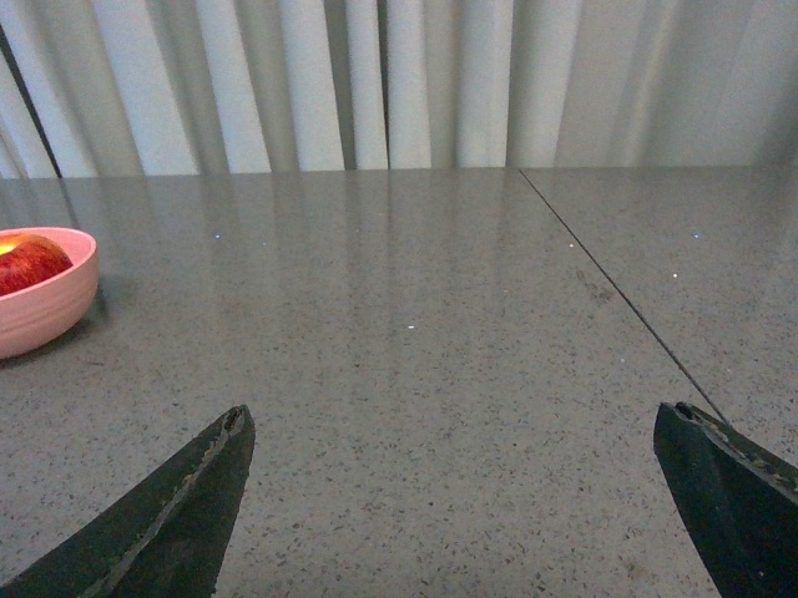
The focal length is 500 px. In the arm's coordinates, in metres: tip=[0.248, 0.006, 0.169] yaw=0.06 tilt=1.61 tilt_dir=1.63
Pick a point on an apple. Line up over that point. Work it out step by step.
Apple: pixel (31, 258)
Going straight down, the gripper lands: below the picture
Error right in the picture: about -0.251 m
Error up in the picture: about 0.221 m
Picture right, in the arm's axes = (cos(yaw), sin(yaw)) = (cos(0.06), sin(0.06)) = (0.998, 0.060)
Picture up, in the arm's axes = (-sin(yaw), cos(yaw)) = (-0.060, 0.998)
Move = error right * picture right + error up * picture up = -0.251 * (0.998, 0.060) + 0.221 * (-0.060, 0.998) = (-0.264, 0.205) m
Goal = tip + move = (0.248, 0.006) + (-0.264, 0.205) = (-0.016, 0.211) m
Length of the move = sqrt((-0.264)^2 + 0.205^2) = 0.334 m
Lined up before the move (within 0.02 m)? 0.334 >= 0.02, so no
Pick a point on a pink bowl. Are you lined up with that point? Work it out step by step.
Pink bowl: pixel (40, 312)
Going straight down, the gripper lands: below the picture
Error right in the picture: about -0.227 m
Error up in the picture: about 0.182 m
Picture right, in the arm's axes = (cos(yaw), sin(yaw)) = (cos(0.06), sin(0.06)) = (0.998, 0.060)
Picture up, in the arm's axes = (-sin(yaw), cos(yaw)) = (-0.060, 0.998)
Move = error right * picture right + error up * picture up = -0.227 * (0.998, 0.060) + 0.182 * (-0.060, 0.998) = (-0.237, 0.168) m
Goal = tip + move = (0.248, 0.006) + (-0.237, 0.168) = (0.011, 0.174) m
Length of the move = sqrt((-0.237)^2 + 0.168^2) = 0.291 m
Lined up (within 0.02 m)? 0.291 >= 0.02, so no
